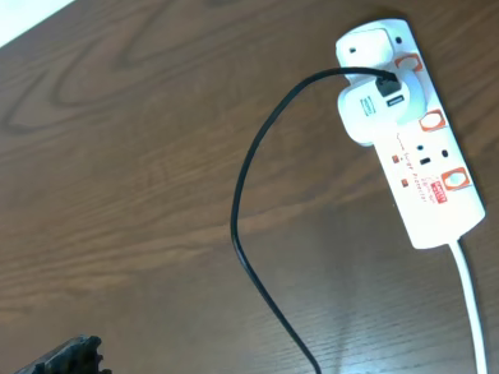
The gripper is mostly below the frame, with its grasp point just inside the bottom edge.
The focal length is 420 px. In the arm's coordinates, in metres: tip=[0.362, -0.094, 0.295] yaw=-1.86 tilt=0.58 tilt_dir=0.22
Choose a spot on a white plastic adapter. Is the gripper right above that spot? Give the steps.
White plastic adapter: at (392, 124)
Going straight down, the gripper lands at: (393, 267)
Offset right in the image: about 0.006 m
Offset up in the image: about 0.119 m
Image right, in the arm's axes = (cos(yaw), sin(yaw)) = (cos(-1.86), sin(-1.86)) = (-0.285, -0.958)
Image up, in the arm's axes = (-sin(yaw), cos(yaw)) = (0.958, -0.285)
Move = offset right * image right + offset up * image up = 0.006 * (-0.285, -0.958) + 0.119 * (0.958, -0.285) = (0.112, -0.040) m
Goal = tip + move = (0.362, -0.094) + (0.112, -0.040) = (0.474, -0.134) m
Distance to move = sqrt(0.112^2 + (-0.040)^2) = 0.119 m
Lined up (within 0.02 m)? 0.119 >= 0.02, so no
